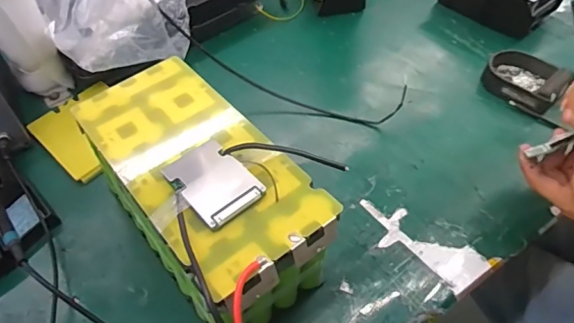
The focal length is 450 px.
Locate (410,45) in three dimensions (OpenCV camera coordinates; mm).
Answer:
(193, -185, 749)

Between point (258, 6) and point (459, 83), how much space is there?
0.355 metres

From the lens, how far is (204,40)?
73.2 centimetres

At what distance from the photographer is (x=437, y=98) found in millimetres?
678

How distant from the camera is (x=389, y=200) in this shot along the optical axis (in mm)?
562

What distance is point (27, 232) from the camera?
1.632 feet

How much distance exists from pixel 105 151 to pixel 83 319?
0.191 metres

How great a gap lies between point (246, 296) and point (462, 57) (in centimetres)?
55.3

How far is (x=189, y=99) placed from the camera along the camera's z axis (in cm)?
47.1

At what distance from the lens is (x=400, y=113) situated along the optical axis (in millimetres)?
655

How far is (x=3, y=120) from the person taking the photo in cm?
55.8

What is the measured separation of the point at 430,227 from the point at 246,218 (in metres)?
0.259

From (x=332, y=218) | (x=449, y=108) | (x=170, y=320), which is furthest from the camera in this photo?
(x=449, y=108)

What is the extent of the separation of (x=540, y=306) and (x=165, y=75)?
618mm

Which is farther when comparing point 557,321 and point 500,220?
point 557,321

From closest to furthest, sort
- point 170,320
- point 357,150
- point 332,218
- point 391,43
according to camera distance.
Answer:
point 332,218
point 170,320
point 357,150
point 391,43

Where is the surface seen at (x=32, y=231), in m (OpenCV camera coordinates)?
(-0.307, 0.085, 0.499)

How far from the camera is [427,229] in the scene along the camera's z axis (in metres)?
0.541

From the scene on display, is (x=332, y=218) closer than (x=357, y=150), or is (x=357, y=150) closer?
(x=332, y=218)

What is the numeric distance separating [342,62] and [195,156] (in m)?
0.391

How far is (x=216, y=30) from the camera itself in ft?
2.440

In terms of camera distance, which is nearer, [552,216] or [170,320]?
[170,320]

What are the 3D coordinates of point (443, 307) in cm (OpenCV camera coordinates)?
(15.9, 15.2, 48.3)
